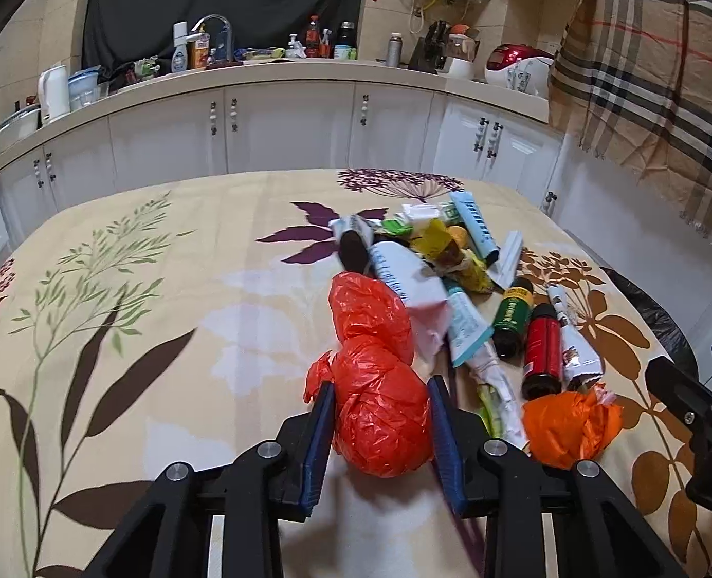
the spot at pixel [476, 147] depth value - 34.4in
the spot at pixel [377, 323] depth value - 5.2in
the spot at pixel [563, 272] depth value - 9.8in
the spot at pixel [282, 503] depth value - 2.4in
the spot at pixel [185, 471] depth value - 2.5in
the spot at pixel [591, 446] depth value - 3.7in
